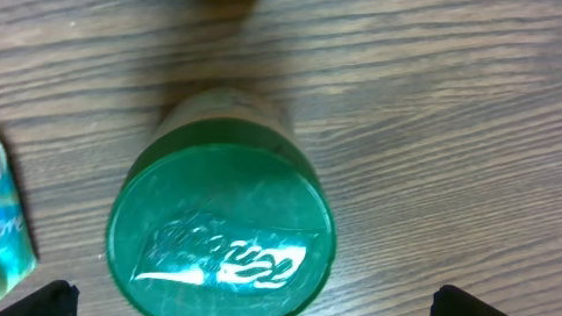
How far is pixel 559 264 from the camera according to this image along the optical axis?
0.770 ft

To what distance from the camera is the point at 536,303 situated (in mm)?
244

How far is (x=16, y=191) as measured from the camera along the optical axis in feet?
0.577

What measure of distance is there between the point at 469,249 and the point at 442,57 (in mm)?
114

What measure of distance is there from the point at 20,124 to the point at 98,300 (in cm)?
10.2

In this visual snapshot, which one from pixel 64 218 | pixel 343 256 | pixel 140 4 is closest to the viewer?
pixel 140 4

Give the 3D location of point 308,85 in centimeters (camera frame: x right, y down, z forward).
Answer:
(1.3, -3.4, 17.8)

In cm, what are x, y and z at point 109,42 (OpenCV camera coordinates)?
(-7.4, -5.0, 16.0)

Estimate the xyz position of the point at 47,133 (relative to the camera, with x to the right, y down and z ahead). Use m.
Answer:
(-0.108, -0.012, 0.169)

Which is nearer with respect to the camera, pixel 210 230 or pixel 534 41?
pixel 210 230

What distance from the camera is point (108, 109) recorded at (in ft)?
0.555

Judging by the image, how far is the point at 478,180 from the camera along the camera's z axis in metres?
0.207

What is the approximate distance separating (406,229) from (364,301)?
2.05 inches

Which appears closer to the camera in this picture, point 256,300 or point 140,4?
point 256,300

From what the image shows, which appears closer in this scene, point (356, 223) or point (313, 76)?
point (313, 76)

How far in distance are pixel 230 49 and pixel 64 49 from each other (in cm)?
7.2

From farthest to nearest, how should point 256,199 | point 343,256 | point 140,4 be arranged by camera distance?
point 343,256 → point 140,4 → point 256,199

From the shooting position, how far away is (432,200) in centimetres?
20.8

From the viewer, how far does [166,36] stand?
16.2cm

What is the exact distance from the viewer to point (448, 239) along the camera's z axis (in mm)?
218

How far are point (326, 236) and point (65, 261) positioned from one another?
15.6cm

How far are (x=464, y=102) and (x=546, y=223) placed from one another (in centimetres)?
9.6

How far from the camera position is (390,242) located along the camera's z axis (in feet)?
0.700
